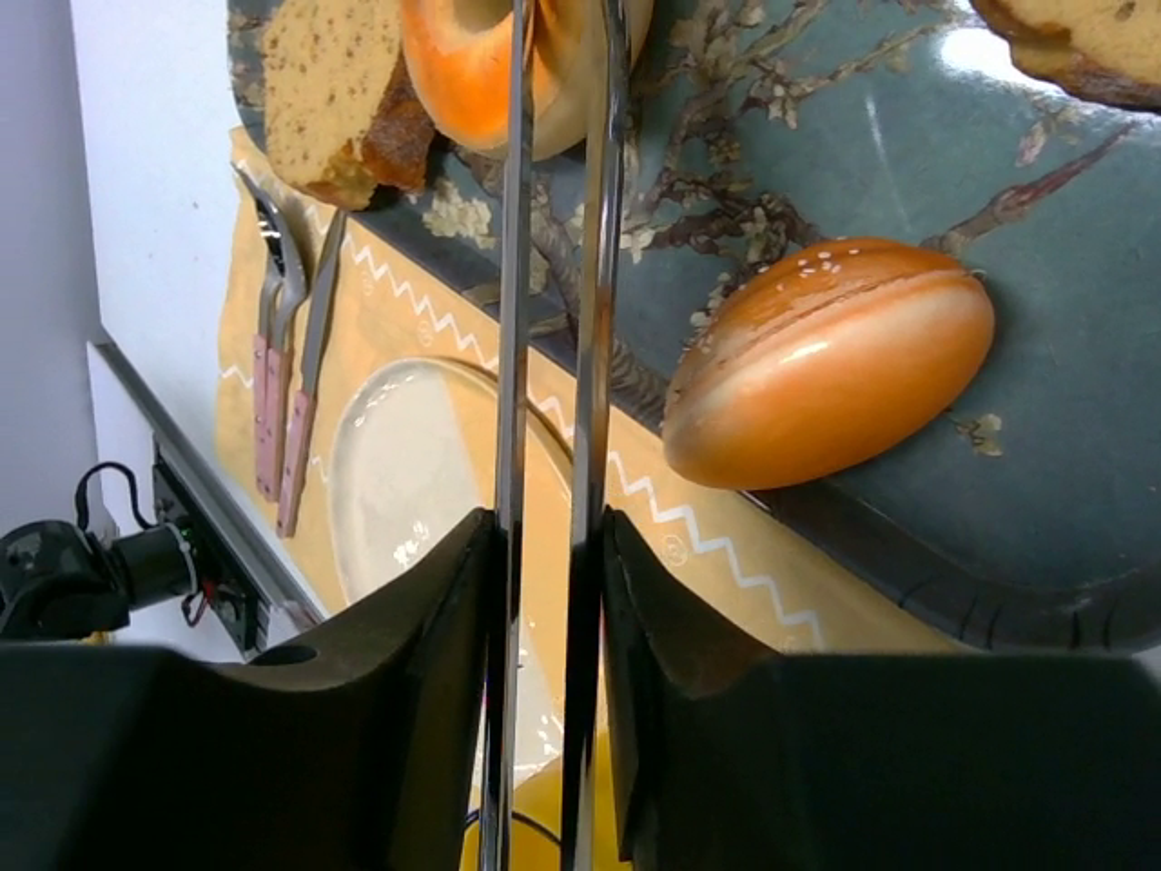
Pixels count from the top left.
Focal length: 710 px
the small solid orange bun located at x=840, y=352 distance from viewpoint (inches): 5.5
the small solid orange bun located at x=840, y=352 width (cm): 4.8
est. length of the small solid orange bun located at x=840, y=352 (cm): 7.5
